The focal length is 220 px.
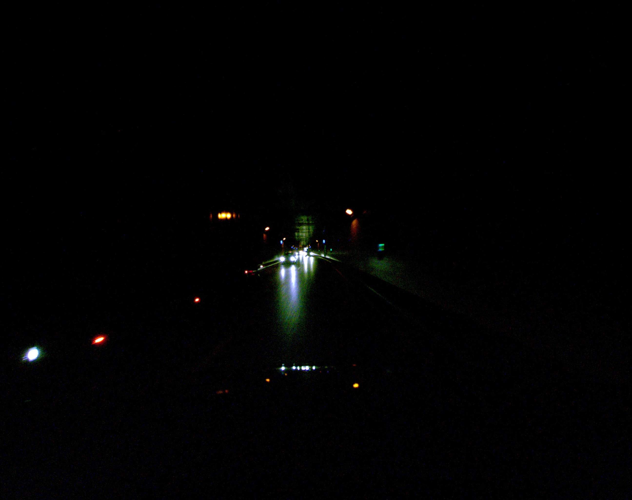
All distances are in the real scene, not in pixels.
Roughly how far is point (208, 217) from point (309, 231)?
102ft

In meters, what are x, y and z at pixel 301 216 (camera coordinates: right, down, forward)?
(-1.40, -3.11, 19.24)

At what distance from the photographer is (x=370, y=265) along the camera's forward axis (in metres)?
11.6

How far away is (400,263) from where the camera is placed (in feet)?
24.0

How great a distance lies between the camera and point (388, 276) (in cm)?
867

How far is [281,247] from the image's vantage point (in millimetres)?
42771

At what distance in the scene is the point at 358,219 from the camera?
14.7 metres

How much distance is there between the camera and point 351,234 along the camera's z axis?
17565 millimetres

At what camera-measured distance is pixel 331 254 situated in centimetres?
3535

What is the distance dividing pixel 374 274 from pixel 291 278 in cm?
524

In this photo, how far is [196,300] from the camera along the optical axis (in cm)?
403

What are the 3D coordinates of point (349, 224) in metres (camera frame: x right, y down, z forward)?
(2.70, -2.39, 18.91)

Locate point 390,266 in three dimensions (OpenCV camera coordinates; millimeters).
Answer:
(2788, 527, 8472)

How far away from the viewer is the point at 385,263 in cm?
905
